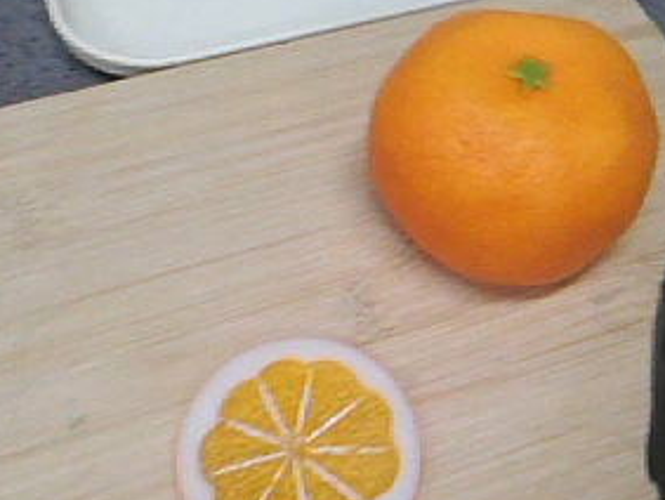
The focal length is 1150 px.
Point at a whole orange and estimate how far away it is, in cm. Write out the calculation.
Location: (515, 126)
Opposite edges: (368, 136), (655, 160)
Span in pixels = √((655 - 368)² + (160 - 136)²) = 288 px
Physical span ≈ 7.1 cm
Distance = focal length × physical span / span in pixels = 1150 × 7.1 / 288 = 28.4 cm
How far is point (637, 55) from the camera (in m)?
0.365
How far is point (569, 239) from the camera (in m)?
0.280
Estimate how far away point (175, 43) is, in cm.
37.8
